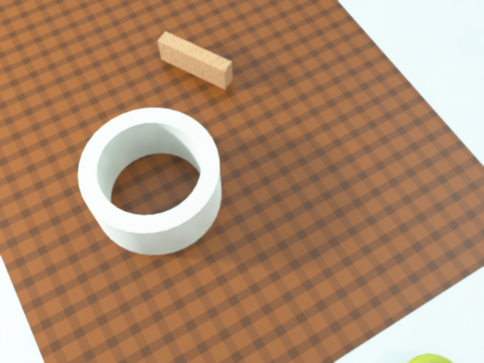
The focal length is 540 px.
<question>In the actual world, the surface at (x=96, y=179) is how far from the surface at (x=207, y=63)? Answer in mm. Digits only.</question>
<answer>144</answer>
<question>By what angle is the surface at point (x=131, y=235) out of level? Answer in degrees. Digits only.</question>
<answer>90</answer>
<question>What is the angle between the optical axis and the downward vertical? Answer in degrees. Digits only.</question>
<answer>26</answer>
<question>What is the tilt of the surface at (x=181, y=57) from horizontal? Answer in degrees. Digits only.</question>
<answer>90</answer>
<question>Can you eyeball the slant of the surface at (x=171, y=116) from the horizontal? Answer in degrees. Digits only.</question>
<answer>0</answer>
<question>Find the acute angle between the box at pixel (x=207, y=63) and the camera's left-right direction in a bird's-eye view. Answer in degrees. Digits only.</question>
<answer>30</answer>
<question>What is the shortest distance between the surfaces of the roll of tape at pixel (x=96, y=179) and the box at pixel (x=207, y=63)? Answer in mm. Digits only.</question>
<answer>64</answer>
